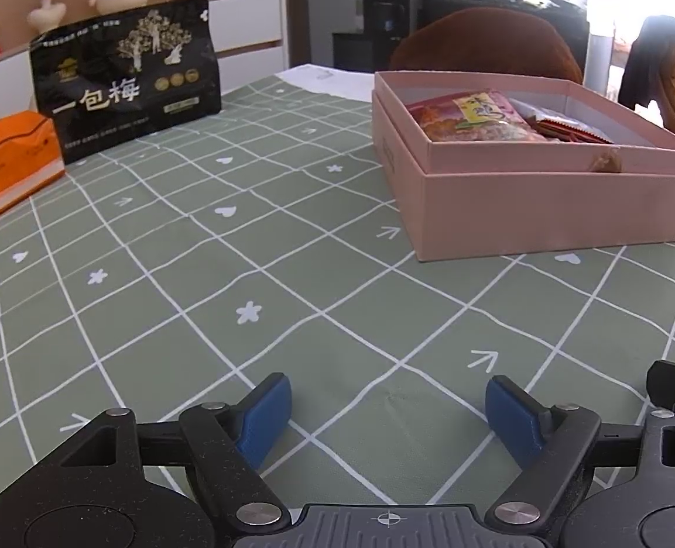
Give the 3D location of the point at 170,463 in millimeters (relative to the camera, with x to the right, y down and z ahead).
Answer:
(-40, 44, 90)

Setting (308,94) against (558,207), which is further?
(308,94)

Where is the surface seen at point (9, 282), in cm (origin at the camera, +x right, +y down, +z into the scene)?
(-23.2, 0.5, 24.4)

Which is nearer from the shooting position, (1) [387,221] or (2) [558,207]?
(2) [558,207]

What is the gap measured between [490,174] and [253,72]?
4.393 ft

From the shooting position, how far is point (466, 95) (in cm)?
31.6

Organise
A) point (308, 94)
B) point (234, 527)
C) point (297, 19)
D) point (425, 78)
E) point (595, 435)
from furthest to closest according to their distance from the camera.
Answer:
1. point (297, 19)
2. point (308, 94)
3. point (425, 78)
4. point (595, 435)
5. point (234, 527)

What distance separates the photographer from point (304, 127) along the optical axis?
43.5 centimetres

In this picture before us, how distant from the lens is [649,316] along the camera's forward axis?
0.181m

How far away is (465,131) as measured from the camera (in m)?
0.271

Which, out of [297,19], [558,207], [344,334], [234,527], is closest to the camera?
[234,527]

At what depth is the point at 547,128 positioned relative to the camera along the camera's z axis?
286 millimetres

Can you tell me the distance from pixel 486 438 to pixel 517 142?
140 mm

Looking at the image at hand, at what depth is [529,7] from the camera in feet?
5.419

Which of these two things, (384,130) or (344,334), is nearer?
(344,334)

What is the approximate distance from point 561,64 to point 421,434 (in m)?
0.973

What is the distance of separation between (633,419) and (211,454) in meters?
0.153

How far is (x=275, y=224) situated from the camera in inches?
10.75

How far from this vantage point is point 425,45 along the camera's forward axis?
3.366 feet

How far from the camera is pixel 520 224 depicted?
22.0 cm

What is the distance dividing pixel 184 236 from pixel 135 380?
11.9 cm

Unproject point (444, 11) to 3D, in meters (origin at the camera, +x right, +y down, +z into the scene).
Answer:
(0.518, -1.378, 1.942)

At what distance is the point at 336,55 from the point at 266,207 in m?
2.258
